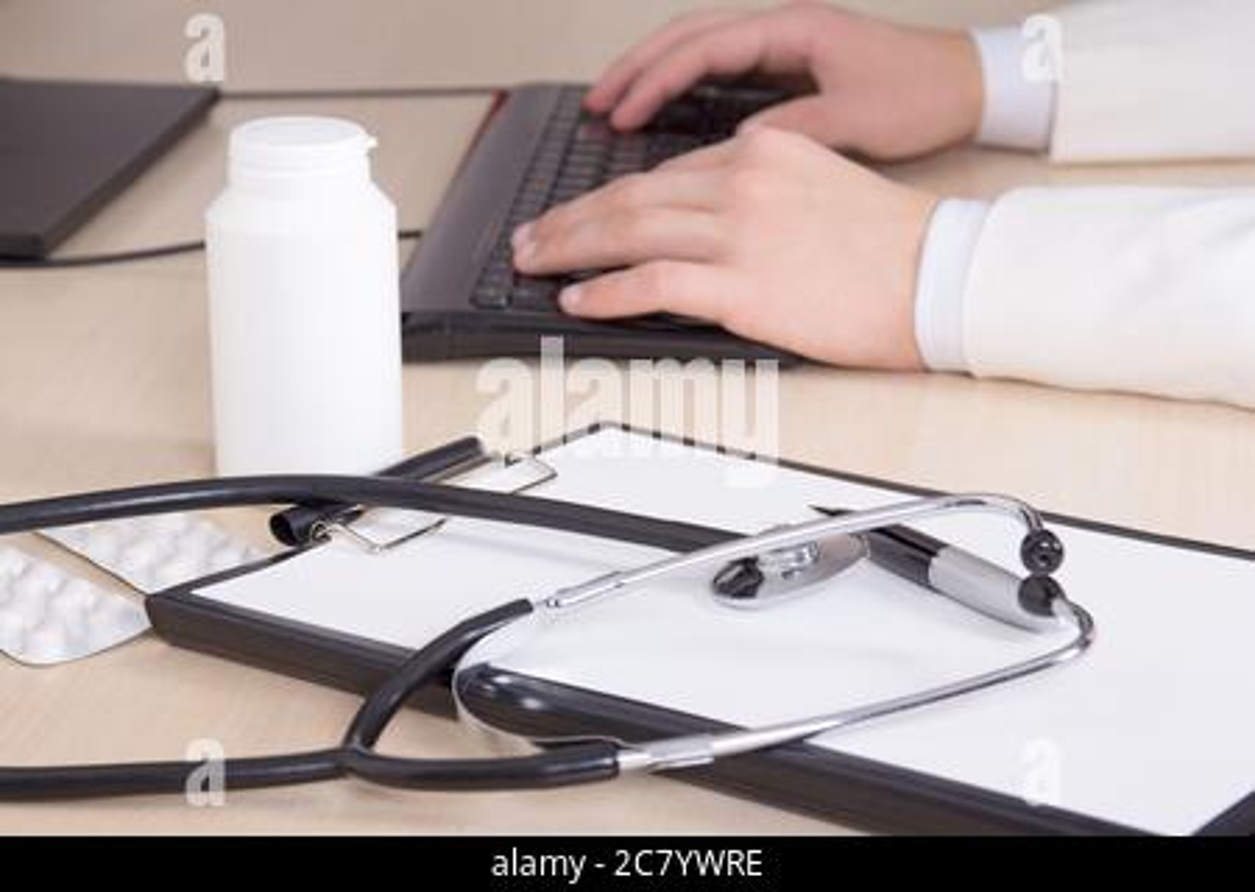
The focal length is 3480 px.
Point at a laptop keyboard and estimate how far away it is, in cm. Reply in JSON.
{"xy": [598, 165], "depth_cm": 170.0}
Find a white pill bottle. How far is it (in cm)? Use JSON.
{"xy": [305, 305], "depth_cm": 129.8}
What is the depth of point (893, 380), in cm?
146.4
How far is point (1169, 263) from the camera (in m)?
1.454
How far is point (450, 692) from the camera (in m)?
1.156
